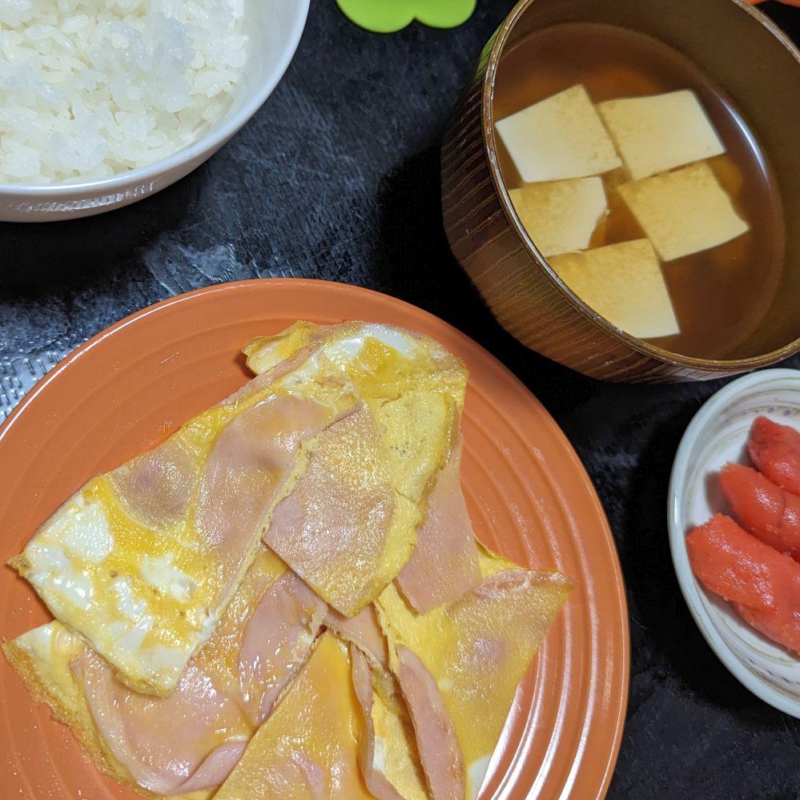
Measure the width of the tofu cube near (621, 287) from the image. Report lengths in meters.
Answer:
0.026 m
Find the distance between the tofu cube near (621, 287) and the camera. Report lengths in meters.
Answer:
0.356 m
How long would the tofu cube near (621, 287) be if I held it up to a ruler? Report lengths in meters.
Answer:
0.042 m
